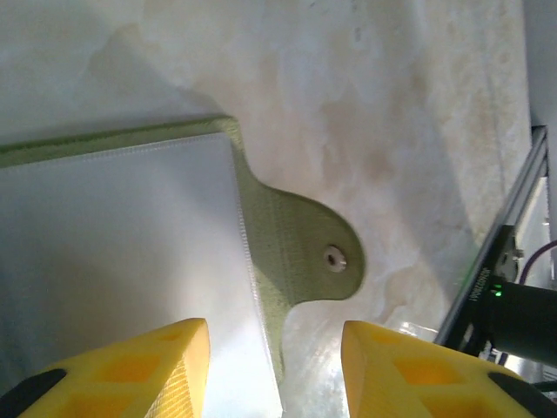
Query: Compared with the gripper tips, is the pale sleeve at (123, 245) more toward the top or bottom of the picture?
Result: top
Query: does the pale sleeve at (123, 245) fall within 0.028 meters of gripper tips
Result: no
